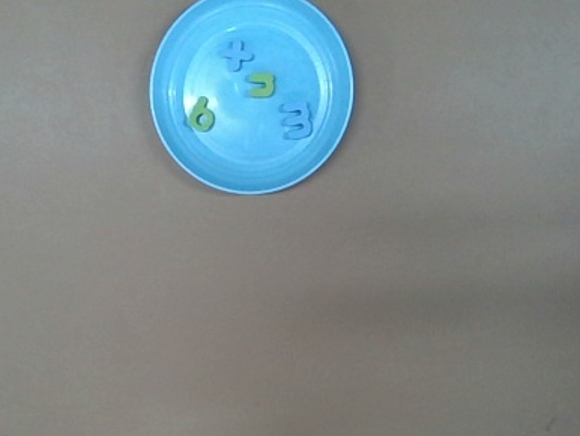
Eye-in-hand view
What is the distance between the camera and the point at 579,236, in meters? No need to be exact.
approx. 0.64 meters
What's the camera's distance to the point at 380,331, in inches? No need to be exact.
approx. 25 inches
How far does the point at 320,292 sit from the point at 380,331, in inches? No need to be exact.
approx. 3 inches
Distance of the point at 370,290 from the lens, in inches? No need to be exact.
approx. 25 inches
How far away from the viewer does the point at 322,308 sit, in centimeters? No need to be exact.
approx. 63 centimeters
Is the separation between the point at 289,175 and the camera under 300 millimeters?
no
